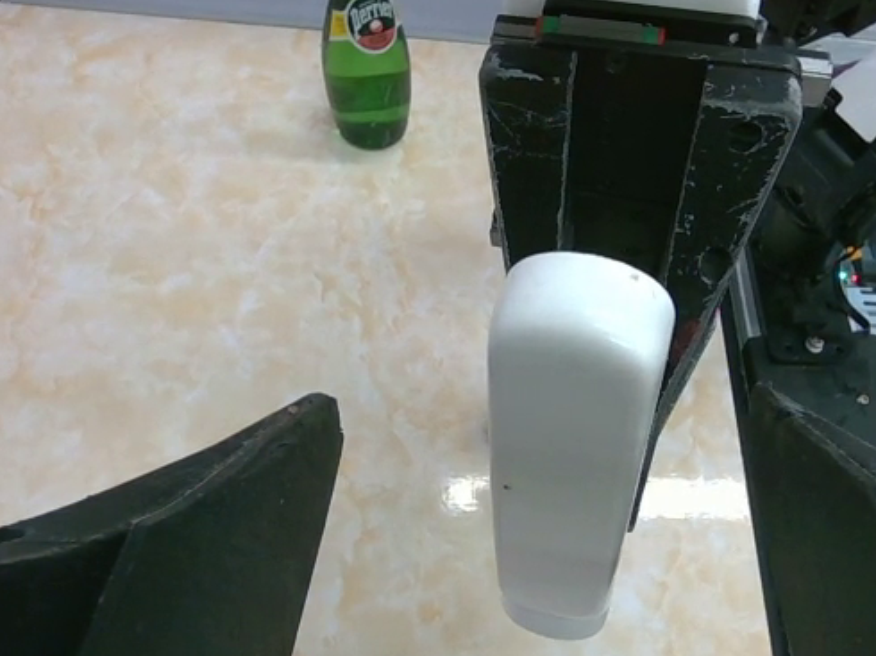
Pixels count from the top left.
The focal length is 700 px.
- Do you know how far the fingertips are from the raised lid at (571, 426)?
- The raised lid at (571, 426) lies roughly 36 mm from the fingertips.
